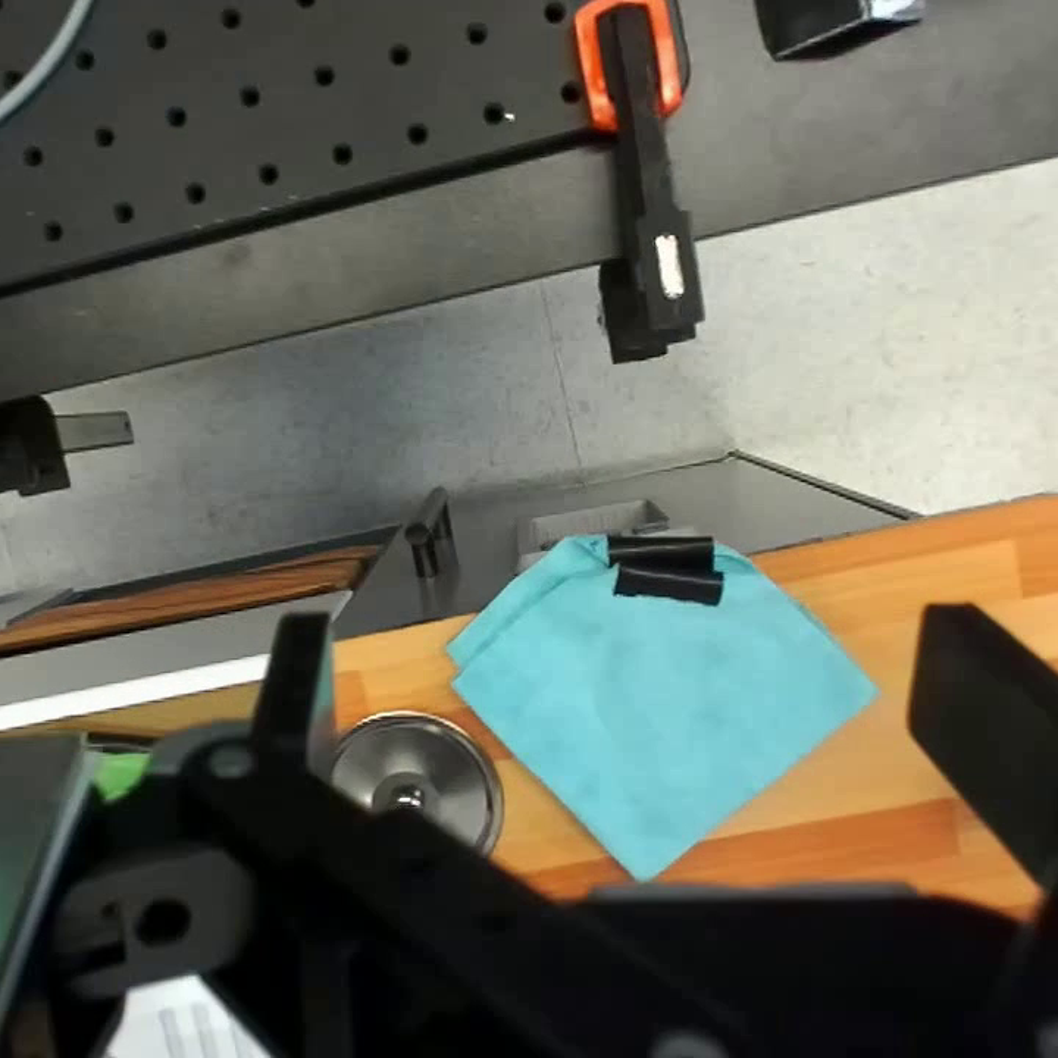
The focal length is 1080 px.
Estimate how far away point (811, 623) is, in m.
0.519
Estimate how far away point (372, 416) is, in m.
1.156
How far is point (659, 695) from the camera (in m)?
0.528
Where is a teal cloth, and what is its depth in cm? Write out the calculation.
Location: (659, 700)
Edge pixels: (543, 556), (760, 790)
Size in the image = √((760 - 543)² + (790 - 556)²) = 319 px
Physical size ≈ 15.8 cm
Distance from the camera = focal length × physical size / size in the image = 1080 × 15.8 / 319 = 53.5 cm
